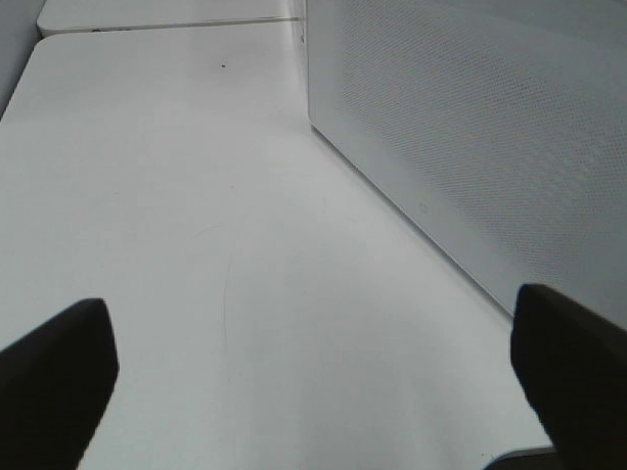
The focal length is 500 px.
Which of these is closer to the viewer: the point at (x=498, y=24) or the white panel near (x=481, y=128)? point at (x=498, y=24)
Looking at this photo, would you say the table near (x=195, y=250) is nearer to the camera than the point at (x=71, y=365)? no
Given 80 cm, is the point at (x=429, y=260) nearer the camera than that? yes
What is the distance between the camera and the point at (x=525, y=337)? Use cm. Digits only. 11.5
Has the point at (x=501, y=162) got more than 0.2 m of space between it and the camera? yes
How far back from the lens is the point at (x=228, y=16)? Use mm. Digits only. 713
